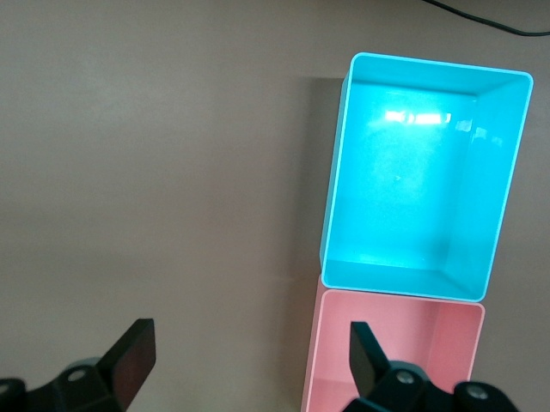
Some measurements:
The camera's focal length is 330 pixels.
Query: Tell me how far into the scene the blue bin seen at (412, 196) sits, measured from the camera. Use m. Format: JSON
Result: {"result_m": 0.556}
Query: Camera distance of the empty pink bin seen at (430, 351) in m? Format: JSON
Result: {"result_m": 0.599}
Query: Work out how far the surface at (326, 198) is from the camera's viewpoint. Use m. Format: JSON
Result: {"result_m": 0.556}
Query: Can you tell me which is farther away, the surface at (491, 77) or the surface at (68, 189)? Format: JSON
Result: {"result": "surface at (68, 189)"}
Query: How much distance separates the camera from the surface at (479, 94) in m? Format: JSON
Result: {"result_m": 0.523}
